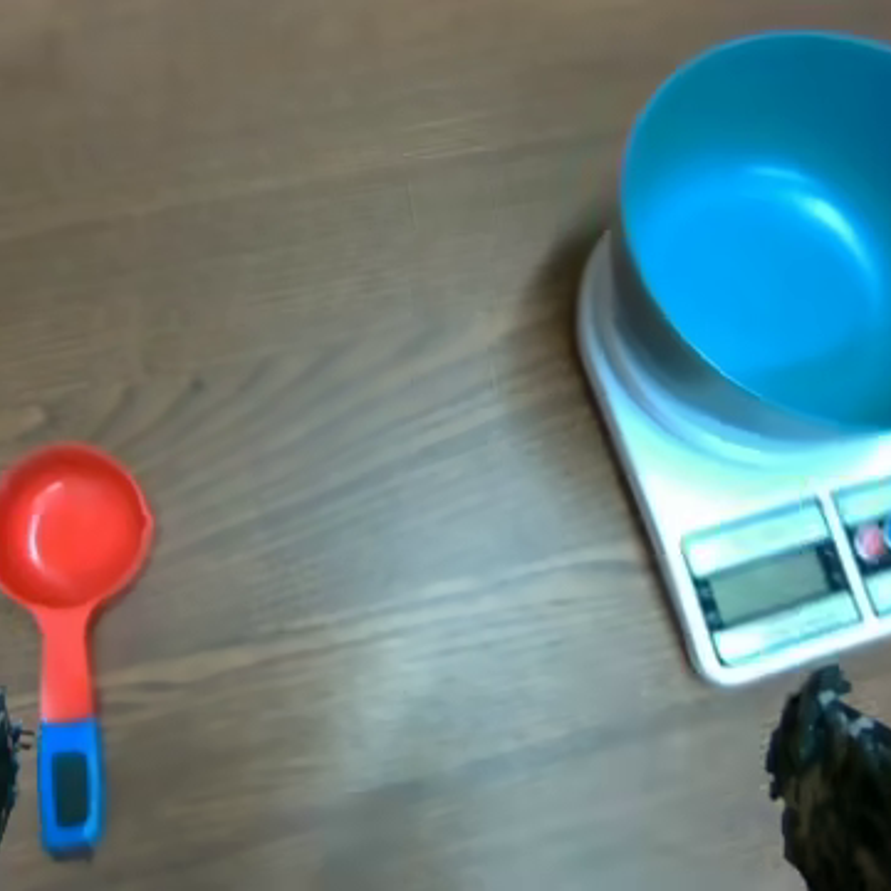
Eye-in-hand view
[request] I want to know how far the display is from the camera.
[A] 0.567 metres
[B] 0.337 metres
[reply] [B]
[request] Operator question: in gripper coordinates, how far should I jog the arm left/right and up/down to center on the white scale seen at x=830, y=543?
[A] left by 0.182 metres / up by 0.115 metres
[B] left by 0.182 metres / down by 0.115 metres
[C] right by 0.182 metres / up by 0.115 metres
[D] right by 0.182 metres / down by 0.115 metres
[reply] [D]
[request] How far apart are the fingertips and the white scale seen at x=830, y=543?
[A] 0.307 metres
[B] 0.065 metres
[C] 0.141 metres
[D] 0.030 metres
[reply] [A]
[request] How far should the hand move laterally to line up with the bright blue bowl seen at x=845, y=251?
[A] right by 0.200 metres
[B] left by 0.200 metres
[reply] [A]
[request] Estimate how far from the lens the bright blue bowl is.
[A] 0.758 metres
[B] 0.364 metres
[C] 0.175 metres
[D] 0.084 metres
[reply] [B]
